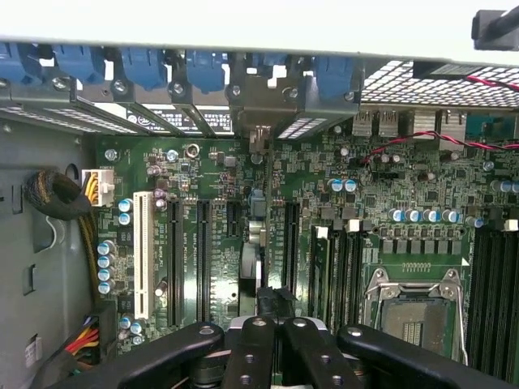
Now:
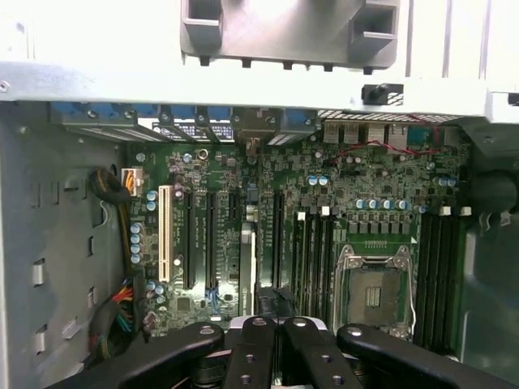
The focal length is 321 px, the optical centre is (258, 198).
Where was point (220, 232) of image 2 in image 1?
[215, 253]
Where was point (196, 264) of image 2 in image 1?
[185, 294]
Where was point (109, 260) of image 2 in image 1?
[65, 293]
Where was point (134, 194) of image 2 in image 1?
[99, 203]
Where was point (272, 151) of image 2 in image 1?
[284, 148]
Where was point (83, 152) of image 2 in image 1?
[13, 146]
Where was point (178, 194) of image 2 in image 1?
[159, 203]
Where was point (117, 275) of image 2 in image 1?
[81, 311]
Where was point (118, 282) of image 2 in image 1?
[80, 320]
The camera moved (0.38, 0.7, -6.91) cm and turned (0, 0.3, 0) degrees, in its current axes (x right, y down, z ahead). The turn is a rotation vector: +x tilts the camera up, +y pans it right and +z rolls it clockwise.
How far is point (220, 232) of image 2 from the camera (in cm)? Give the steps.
Match in image 1: (215, 253)
Lens distortion: small
Corrected for the turn = (215, 253) rotated by (0, -0.3, 0) degrees = (213, 253)
Disparity in y = 253 − 232 = 21 px
Pixels from centre = 253 − 198 = 55 px
Depth = (focal length × move down − pixels from centre × move ahead) ÷ disparity = (321 × 0.7 − 55 × (-6.91)) ÷ 21 = (224.7 − (-380.05)) ÷ 21 = 604.75 ÷ 21 = 28.8 cm
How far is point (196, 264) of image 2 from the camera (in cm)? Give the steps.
Match in image 1: (185, 294)
Lens distortion: small
Corrected for the turn = (185, 294) rotated by (0, -0.3, 0) degrees = (183, 294)
Disparity in y = 294 − 264 = 30 px
Pixels from centre = 294 − 198 = 96 px
Depth = (focal length × move down − pixels from centre × move ahead) ÷ disparity = (321 × 0.7 − 96 × (-6.91)) ÷ 30 = (224.7 − (-663.36)) ÷ 30 = 888.06 ÷ 30 = 29.6 cm
